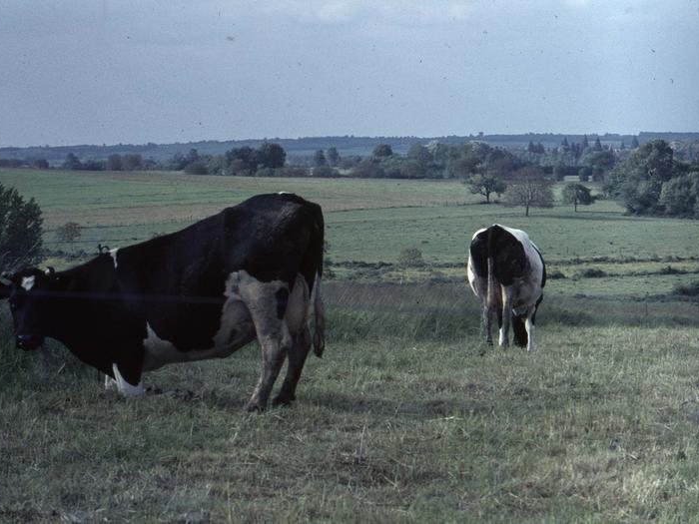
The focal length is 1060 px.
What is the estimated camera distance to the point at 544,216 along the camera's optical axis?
33.2 metres

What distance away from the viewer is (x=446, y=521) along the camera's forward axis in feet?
19.6

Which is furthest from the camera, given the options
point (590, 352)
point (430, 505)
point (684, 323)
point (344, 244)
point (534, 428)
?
point (344, 244)

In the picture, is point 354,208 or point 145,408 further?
point 354,208

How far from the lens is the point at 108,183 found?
26.6 meters

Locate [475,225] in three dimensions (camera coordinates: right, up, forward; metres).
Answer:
(3.65, 1.07, 30.56)

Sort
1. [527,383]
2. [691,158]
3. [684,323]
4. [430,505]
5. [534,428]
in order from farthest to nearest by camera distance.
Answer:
[691,158] > [684,323] > [527,383] > [534,428] > [430,505]

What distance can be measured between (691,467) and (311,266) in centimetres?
404

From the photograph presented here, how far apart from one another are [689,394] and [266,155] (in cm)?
2045

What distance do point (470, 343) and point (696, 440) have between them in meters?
7.25

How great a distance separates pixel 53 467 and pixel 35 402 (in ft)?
7.37

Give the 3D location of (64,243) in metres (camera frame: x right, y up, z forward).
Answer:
(-5.55, 0.37, 20.46)

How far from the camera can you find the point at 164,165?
28721 mm

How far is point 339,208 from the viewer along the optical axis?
28842 mm

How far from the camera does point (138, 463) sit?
717cm

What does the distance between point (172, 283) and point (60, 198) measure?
53.1 ft

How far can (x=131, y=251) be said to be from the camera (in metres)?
9.94

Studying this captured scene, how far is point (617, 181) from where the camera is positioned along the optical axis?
34.2 metres

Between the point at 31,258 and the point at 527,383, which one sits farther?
the point at 31,258

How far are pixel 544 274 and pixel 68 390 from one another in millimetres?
9702

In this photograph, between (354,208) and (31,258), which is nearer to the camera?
(31,258)

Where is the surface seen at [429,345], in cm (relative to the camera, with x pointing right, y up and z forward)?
(111, -116, 1455)

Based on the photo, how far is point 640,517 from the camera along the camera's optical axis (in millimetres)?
6084
